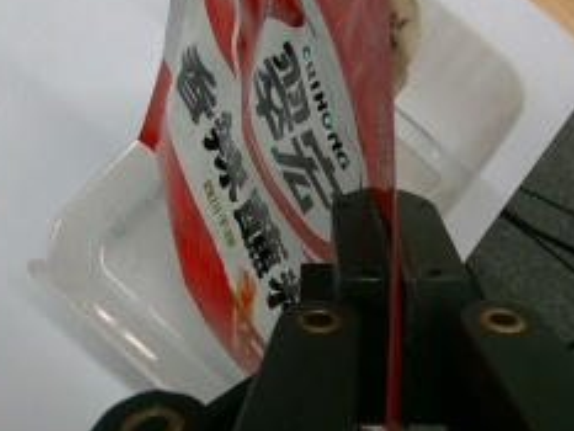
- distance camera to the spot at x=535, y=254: 1036mm
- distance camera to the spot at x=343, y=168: 125mm
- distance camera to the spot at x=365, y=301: 79mm
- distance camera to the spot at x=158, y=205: 328mm
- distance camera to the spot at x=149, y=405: 61mm
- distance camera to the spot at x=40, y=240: 317mm
